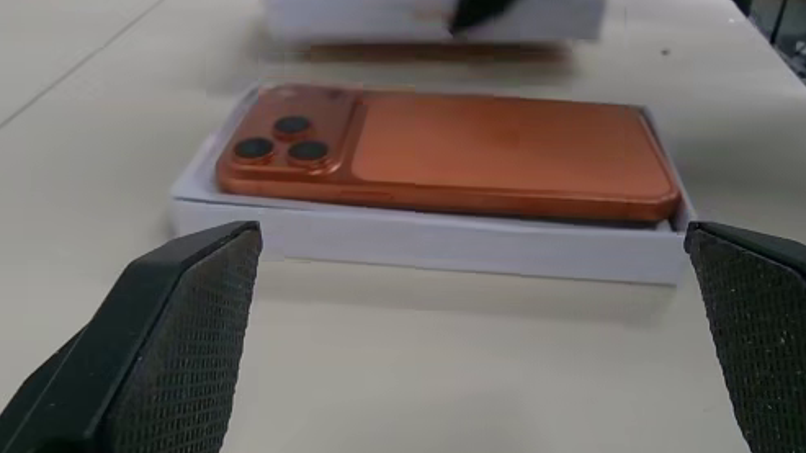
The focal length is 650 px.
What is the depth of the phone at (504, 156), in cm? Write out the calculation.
Actual span ≈ 15.9 cm
Edges: (233, 138), (668, 167)
Span in pixels = √((668 − 233)² + (167 − 138)²) = 436 px
Depth = focal length × actual span ÷ span in pixels = 650 × 15.9 ÷ 436 = 23.7 cm
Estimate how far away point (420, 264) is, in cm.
22.1
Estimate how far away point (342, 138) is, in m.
0.239
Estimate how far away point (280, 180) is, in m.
0.220
